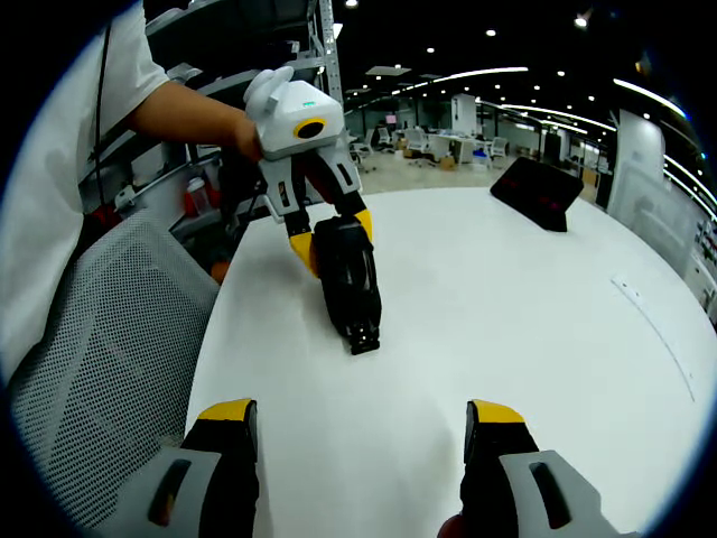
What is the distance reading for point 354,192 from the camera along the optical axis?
22.5 centimetres

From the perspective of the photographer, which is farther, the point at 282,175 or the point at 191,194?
the point at 191,194

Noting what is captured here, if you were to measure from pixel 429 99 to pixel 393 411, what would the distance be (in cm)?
656.9

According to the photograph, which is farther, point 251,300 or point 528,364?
point 251,300

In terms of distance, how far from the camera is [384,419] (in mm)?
144

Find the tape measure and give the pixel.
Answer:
[350, 281]

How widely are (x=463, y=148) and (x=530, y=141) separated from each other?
2091 mm

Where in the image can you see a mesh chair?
[102, 325]

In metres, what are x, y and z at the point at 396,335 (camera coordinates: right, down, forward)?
(0.030, 0.045, 0.204)

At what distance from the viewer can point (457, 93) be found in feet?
13.003

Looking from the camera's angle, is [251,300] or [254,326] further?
[251,300]

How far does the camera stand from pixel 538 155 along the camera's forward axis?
374.1 centimetres

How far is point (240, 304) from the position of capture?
25.8cm

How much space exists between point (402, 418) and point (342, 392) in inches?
1.92

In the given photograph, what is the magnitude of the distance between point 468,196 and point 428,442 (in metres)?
0.514

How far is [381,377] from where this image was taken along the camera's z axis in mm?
172

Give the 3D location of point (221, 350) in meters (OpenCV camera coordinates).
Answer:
(-0.141, 0.066, 0.203)

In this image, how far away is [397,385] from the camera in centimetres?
16.6

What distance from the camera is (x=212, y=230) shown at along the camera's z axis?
1115 millimetres
